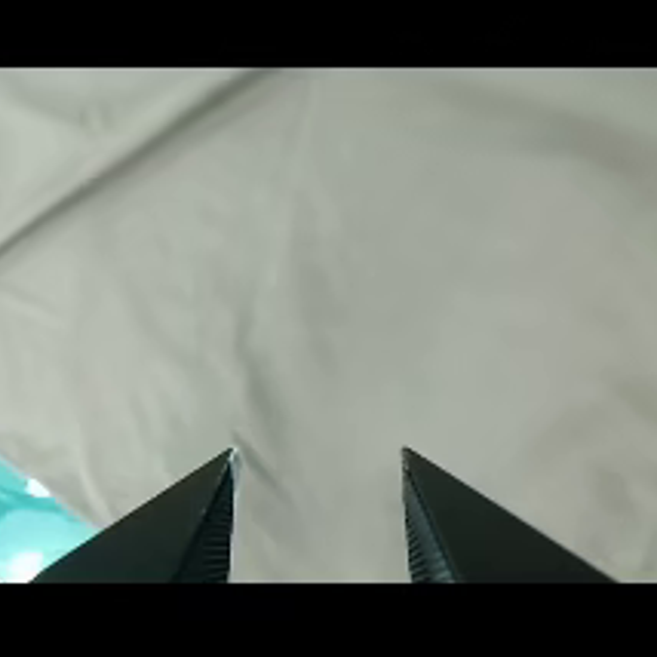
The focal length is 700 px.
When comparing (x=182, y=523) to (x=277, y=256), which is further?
(x=277, y=256)

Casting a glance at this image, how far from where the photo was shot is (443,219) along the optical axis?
34.3cm

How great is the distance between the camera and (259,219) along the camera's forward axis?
0.398m

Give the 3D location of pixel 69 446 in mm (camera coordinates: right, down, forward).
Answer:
(-190, 87, 502)

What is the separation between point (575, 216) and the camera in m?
0.310

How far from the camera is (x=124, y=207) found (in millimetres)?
451

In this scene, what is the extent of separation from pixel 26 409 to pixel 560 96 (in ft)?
1.386

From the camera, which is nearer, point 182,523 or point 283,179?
point 182,523

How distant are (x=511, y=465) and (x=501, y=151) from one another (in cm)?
14.4

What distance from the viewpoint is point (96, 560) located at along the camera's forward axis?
10.8 cm

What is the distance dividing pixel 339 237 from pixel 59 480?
29.6cm

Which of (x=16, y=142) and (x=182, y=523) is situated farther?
(x=16, y=142)

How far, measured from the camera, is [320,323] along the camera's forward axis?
1.259 ft

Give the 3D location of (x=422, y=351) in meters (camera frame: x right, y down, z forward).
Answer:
(0.046, 0.012, 0.354)

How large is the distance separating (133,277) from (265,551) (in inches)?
7.57

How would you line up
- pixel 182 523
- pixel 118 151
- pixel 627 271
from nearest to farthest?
pixel 182 523, pixel 627 271, pixel 118 151

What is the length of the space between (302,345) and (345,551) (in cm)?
11.7

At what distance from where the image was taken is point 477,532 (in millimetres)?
120

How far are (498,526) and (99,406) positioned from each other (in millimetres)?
407

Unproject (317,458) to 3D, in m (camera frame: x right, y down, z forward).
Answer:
(-0.006, 0.073, 0.393)

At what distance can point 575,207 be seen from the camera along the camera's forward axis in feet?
1.016

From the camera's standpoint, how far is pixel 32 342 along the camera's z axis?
1.680ft

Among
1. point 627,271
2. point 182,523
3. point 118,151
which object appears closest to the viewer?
point 182,523
